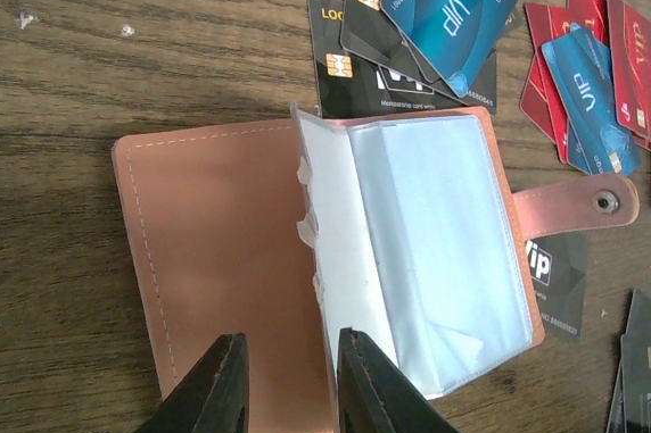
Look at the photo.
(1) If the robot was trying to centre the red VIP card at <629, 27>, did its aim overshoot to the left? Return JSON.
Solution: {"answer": "yes"}
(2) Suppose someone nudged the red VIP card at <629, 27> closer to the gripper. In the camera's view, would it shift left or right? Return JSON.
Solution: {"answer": "left"}
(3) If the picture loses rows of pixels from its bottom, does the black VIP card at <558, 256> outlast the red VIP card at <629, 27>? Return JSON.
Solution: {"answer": "no"}
